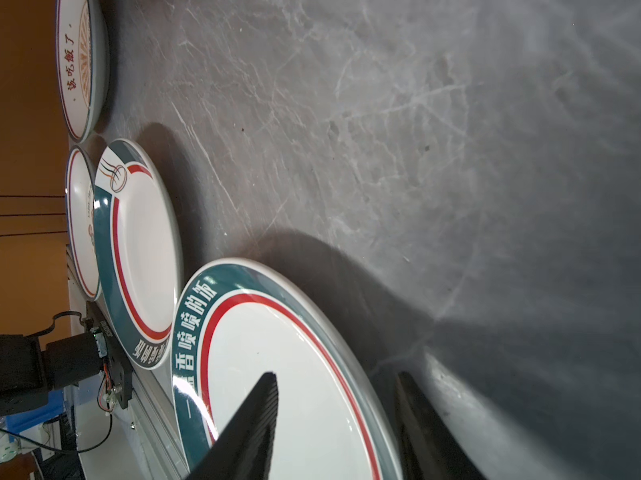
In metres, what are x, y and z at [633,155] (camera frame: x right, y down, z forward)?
(0.082, -0.021, 0.066)

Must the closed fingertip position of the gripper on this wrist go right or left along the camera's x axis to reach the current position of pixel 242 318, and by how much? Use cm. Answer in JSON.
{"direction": "left", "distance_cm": 5.4}

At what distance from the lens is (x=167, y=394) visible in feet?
0.99

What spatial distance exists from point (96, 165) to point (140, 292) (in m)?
0.23

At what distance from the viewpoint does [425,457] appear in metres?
0.06

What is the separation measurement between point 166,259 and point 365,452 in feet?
0.71

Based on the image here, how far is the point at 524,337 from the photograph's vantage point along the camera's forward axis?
3.38 inches

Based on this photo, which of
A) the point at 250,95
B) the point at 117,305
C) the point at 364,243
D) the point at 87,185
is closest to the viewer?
the point at 364,243

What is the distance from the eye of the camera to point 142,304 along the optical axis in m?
0.29

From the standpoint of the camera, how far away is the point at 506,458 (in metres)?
0.09

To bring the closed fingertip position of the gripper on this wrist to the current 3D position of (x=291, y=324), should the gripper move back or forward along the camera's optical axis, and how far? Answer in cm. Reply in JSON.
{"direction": "forward", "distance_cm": 5.5}

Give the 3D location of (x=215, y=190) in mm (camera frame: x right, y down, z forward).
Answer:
(-76, -34, 201)

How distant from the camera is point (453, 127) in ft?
0.31

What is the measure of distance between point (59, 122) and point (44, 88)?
0.06m

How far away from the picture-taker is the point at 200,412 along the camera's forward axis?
217 millimetres

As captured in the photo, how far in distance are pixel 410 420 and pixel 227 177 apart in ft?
0.55

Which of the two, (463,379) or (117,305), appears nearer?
(463,379)

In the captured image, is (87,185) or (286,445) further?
(87,185)

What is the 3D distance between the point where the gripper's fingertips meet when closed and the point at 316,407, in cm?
6.4

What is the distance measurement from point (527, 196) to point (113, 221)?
36.2cm

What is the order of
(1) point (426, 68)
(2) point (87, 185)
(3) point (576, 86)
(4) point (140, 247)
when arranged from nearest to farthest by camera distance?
(3) point (576, 86)
(1) point (426, 68)
(4) point (140, 247)
(2) point (87, 185)

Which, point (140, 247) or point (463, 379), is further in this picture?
point (140, 247)

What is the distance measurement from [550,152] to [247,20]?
6.72 inches

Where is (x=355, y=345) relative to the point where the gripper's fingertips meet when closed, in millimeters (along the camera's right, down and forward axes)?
(13, 0, 37)

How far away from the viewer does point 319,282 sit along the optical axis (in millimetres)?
143

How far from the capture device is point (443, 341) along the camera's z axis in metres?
0.10

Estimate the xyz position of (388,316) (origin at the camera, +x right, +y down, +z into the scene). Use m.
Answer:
(0.030, 0.031, 0.118)
